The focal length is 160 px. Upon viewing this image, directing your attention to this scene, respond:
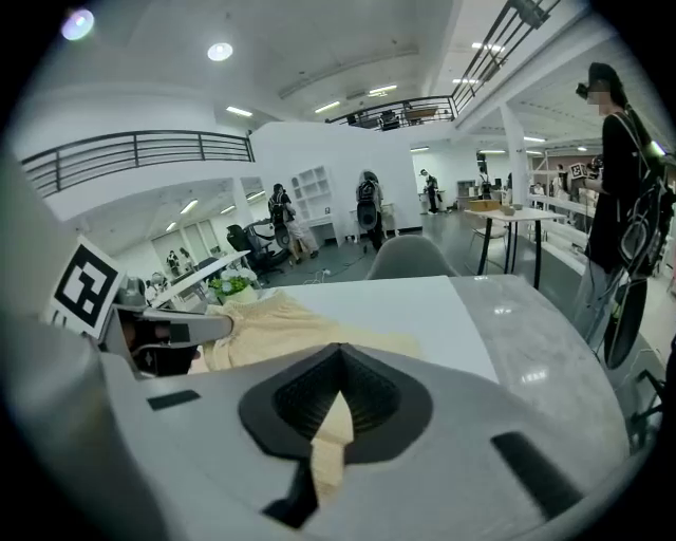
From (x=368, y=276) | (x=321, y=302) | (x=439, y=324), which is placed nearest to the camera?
(x=439, y=324)

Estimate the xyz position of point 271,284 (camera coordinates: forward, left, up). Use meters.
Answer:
(2.614, 1.159, -0.336)

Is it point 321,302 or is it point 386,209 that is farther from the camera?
point 386,209

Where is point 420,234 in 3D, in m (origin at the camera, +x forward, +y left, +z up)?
(3.221, -1.777, 0.681)

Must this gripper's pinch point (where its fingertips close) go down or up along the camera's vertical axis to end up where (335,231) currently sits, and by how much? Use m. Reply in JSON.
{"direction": "up", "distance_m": 0.816}

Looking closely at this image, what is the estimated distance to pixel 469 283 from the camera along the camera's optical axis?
0.398m

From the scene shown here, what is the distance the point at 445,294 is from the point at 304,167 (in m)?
4.139

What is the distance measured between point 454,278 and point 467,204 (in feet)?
19.990

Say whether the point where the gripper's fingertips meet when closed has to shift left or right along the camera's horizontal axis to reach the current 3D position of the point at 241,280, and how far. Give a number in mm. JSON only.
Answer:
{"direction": "left", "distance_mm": 360}

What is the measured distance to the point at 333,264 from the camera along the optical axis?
2781 millimetres

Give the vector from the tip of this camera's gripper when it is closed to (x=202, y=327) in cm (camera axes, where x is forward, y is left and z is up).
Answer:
(1.5, 12.7, -0.7)

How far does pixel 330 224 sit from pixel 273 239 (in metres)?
1.455

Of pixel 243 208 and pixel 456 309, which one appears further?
pixel 243 208

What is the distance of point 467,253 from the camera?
2.032m

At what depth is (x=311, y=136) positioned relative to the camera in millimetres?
3174

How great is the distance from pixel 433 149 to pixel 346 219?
3970 mm

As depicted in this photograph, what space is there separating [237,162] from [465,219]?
6.299 meters

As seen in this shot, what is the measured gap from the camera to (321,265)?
9.464ft

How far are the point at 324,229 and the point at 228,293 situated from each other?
3702 mm

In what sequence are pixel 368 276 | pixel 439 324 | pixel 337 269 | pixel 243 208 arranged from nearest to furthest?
pixel 439 324 → pixel 368 276 → pixel 337 269 → pixel 243 208

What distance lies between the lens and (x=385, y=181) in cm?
323.9

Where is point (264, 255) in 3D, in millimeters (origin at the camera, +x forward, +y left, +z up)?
(2701, 1339, 181)

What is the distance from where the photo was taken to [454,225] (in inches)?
129.75

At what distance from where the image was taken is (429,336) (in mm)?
293

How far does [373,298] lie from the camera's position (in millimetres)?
467

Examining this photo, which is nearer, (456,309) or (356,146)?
(456,309)

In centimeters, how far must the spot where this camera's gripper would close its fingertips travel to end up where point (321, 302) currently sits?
41.3
